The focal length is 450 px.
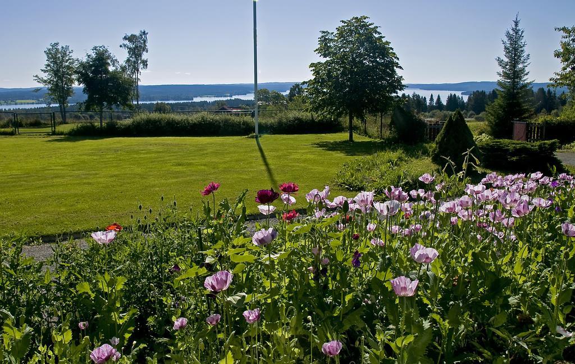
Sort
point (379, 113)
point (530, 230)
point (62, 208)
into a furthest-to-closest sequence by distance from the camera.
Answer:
1. point (379, 113)
2. point (62, 208)
3. point (530, 230)

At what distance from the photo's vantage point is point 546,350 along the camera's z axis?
180cm

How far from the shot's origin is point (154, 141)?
20.6 metres

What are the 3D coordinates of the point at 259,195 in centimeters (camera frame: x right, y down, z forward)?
(-14, 7, 229)

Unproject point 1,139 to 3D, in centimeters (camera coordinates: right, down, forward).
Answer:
(-1546, -232, 2433)

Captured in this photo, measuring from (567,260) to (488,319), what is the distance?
0.64 m

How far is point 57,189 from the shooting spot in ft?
28.9

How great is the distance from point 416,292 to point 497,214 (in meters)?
1.15

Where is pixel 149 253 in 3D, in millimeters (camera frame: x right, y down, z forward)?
(-910, 471, 2961)

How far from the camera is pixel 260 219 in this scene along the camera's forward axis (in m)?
6.46

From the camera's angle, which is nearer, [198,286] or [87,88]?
[198,286]

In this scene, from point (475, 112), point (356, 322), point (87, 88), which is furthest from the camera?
point (475, 112)

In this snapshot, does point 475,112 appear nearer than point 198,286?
No

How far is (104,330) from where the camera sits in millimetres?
2021

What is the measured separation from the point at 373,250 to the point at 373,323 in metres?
0.61

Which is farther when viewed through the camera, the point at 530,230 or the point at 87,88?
the point at 87,88

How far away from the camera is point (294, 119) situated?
27.1m

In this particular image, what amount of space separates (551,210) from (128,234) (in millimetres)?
3475

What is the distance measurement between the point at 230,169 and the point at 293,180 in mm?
2269

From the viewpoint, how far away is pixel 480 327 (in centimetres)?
230

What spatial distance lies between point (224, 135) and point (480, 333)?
2480cm

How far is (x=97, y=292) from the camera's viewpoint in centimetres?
231

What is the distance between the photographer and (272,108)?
33.3 m
